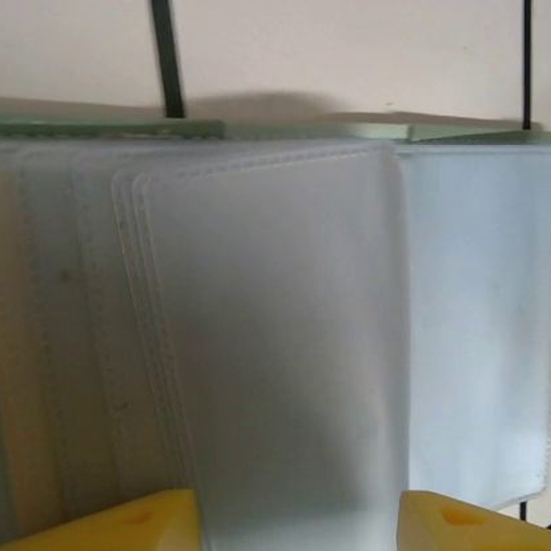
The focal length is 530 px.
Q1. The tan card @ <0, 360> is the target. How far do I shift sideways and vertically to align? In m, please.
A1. Left 0.043 m, then up 0.034 m.

